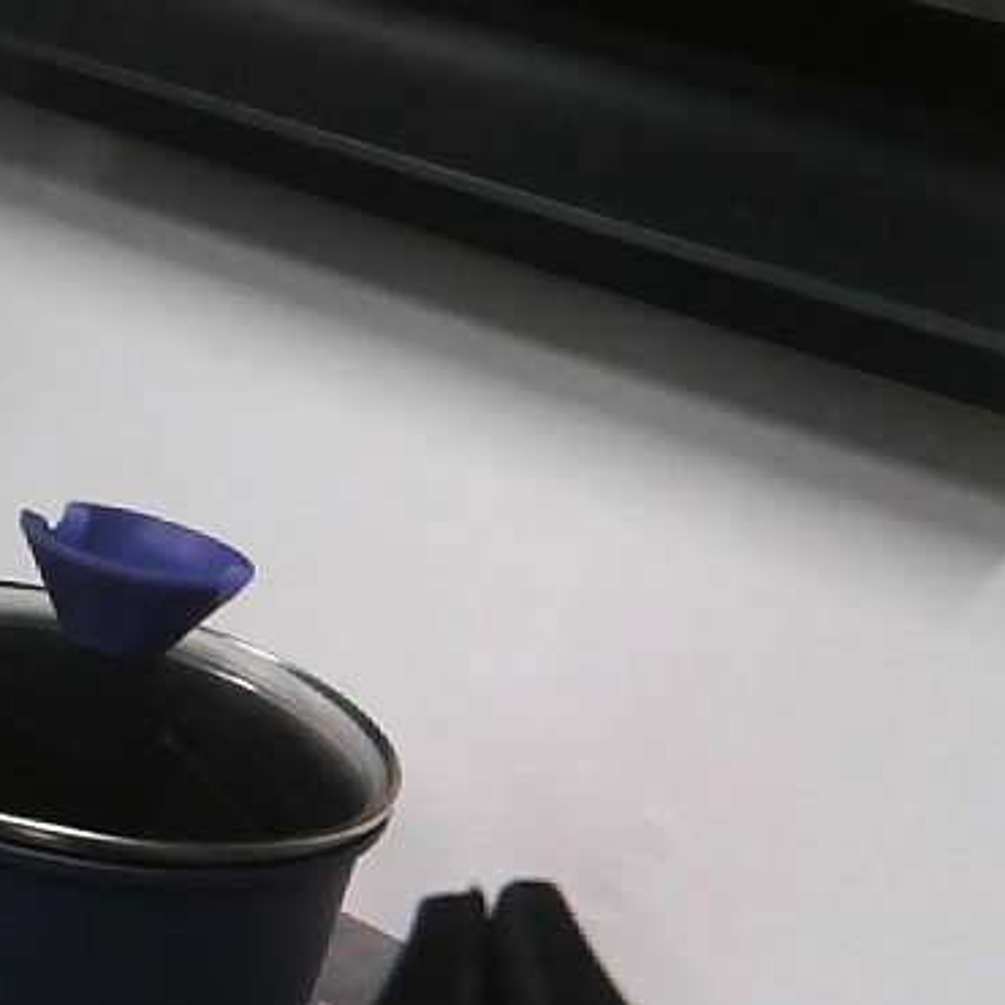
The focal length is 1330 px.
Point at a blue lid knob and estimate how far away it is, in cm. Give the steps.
Location: (134, 571)
Opposite edges: (34, 557), (219, 610)
Apparent span = sqrt((219 - 34)^2 + (610 - 557)^2) = 192 px
Real span: about 4.9 cm
Distance = focal length * real span / apparent span = 1330 * 4.9 / 192 = 33.9 cm
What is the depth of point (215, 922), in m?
0.319
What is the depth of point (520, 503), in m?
0.577
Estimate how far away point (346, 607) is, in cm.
60.8
